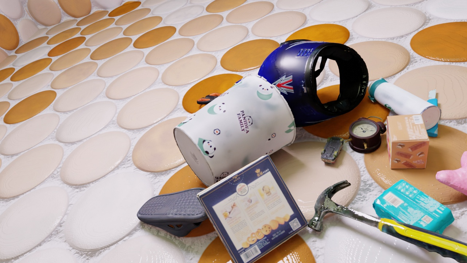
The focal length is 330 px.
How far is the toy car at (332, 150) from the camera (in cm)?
89.0
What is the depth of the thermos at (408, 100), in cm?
92.7
